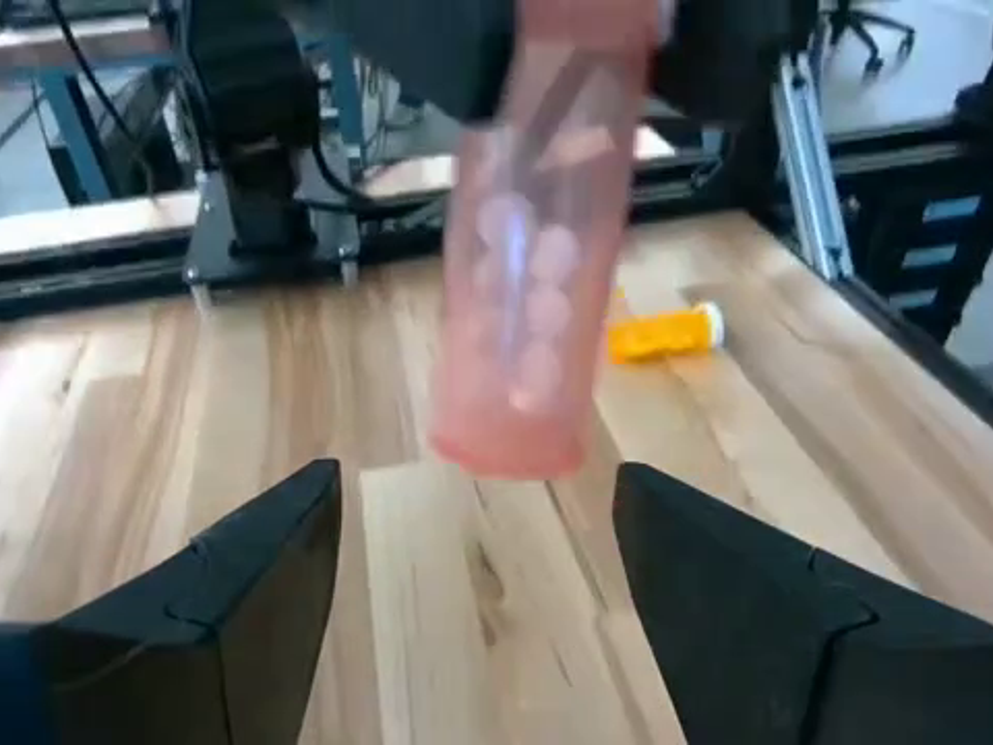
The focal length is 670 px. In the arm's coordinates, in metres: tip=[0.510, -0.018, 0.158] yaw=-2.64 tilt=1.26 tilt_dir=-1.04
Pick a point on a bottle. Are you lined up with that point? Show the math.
Bottle: pixel (528, 270)
Spot straight below the gripper: (492, 495)
Offset right in the picture ≈ 0.006 m
Offset up in the picture ≈ 0.001 m
Picture right, in the arm's axes = (cos(yaw), sin(yaw)) = (cos(-2.64), sin(-2.64)) = (-0.877, -0.481)
Picture up, in the arm's axes = (-sin(yaw), cos(yaw)) = (0.481, -0.877)
Move = offset right × picture right + offset up × picture up = 0.006 × (-0.877, -0.481) + 0.001 × (0.481, -0.877) = (-0.005, -0.004) m
Goal = tip + move = (0.510, -0.018) + (-0.005, -0.004) = (0.505, -0.022) m
Distance to move = √((-0.005)² + (-0.004)²) = 0.006 m
Lined up (within 0.02 m)? 0.006 < 0.02, so yes
